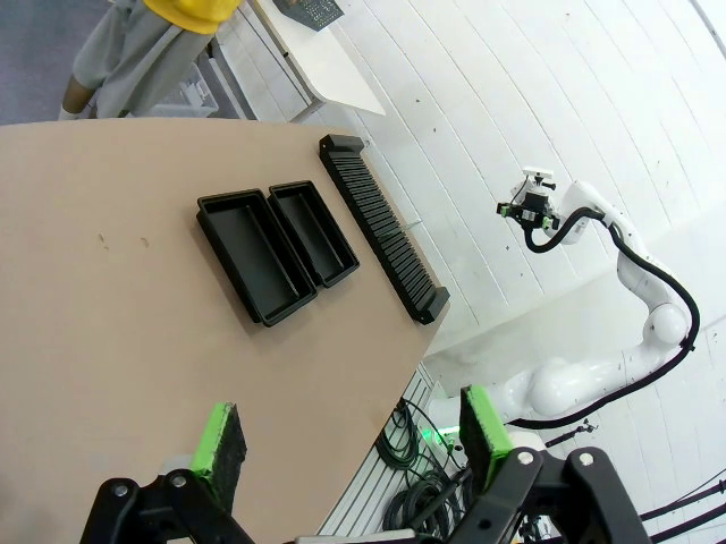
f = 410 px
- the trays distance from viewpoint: 583 millimetres
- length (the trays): 191 millimetres
